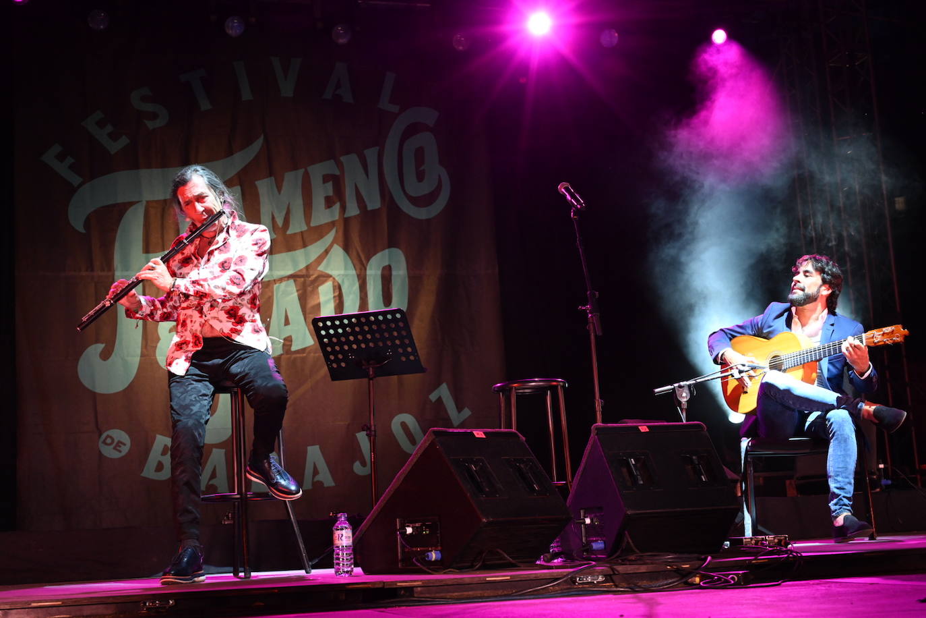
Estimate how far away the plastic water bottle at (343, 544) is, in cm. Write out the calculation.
Edge pixels: (342, 512), (344, 576)
Actual size ≈ 26.0 cm
Apparent size = √((344 − 342)² + (576 − 512)²) = 64 px
Focal length ≈ 970 px
Distance = focal length × actual size / apparent size = 970 × 26.0 / 64 = 394.1 cm
